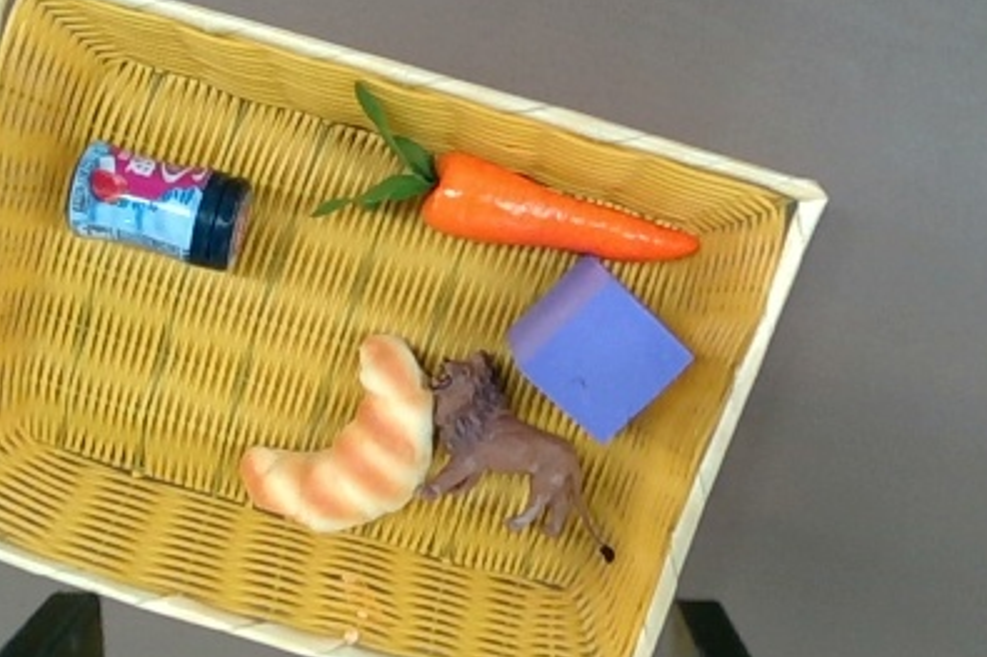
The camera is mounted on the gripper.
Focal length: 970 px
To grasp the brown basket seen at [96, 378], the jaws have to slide left.
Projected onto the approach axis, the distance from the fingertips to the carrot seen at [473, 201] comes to 31.6 centimetres.
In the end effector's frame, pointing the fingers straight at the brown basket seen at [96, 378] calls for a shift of 18.3 centimetres left and 4.1 centimetres down.
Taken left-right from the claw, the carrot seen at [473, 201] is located 2.0 centimetres right.
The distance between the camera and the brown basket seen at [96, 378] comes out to 52.1 centimetres.
